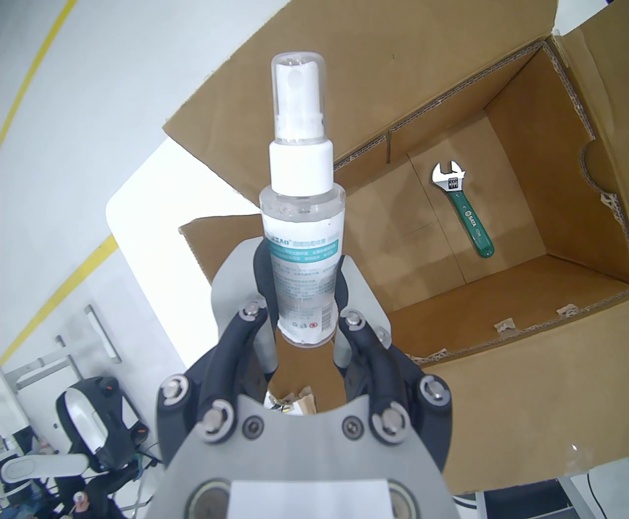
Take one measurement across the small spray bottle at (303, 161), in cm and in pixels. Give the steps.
Physical size ≈ 14.3 cm
Endpoints: (296, 345), (308, 52)
Apparent size = √((308 - 296)² + (345 - 52)²) = 293 px
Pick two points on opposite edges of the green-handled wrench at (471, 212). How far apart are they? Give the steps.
Physical size ≈ 12.9 cm
Endpoints: (446, 173), (494, 248)
Apparent size = √((494 - 446)² + (248 - 173)²) = 89 px
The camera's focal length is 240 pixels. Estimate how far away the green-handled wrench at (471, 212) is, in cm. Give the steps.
Distance = focal length × physical size / apparent size = 240 × 12.9 / 89 = 34.8 cm
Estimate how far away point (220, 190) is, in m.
0.461
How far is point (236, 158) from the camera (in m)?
0.210
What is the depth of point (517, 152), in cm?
28.6
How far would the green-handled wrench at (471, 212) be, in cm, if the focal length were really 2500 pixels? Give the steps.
Distance = focal length × physical size / apparent size = 2500 × 12.9 / 89 = 362.4 cm
